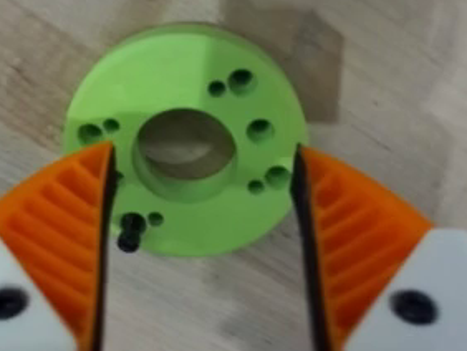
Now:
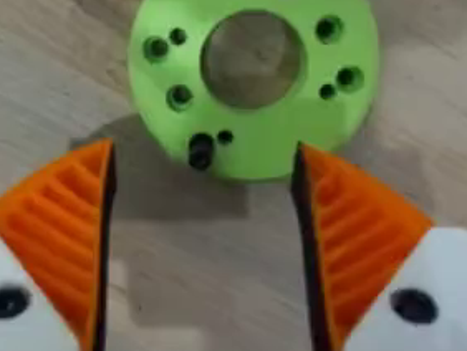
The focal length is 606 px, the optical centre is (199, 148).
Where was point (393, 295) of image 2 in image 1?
on the gripper
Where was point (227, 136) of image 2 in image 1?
[158, 218]
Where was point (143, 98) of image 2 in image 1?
hidden
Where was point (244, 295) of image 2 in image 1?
[172, 333]
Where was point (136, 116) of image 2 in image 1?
hidden
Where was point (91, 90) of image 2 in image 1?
[31, 151]
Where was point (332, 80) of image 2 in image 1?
[260, 176]
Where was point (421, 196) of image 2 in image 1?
hidden
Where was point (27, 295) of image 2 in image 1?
on the gripper
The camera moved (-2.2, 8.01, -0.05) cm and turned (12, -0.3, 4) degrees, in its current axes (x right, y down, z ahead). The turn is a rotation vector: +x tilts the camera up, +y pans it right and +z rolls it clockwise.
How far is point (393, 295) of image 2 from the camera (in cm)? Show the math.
Same point in image 1: it moves with the camera, so can't triangulate
Depth ≈ 11.9 cm
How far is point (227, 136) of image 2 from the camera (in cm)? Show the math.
Same point in image 1: (158, 218)
Lens distortion: small
With the camera's turn undone = (158, 218) rotated by (-12, 0.3, -4) degrees = (169, 354)
Shift in y = 354 - 136 = 218 px
Pixels from centre = 354 - 148 = 206 px
Depth = (focal length * move down - pixels from centre * move ahead) / shift = (606 * 8.01 - 206 * (-0.05)) / 218 = (4854.06 - (-10.3)) / 218 = 4864.36 / 218 = 22.3 cm
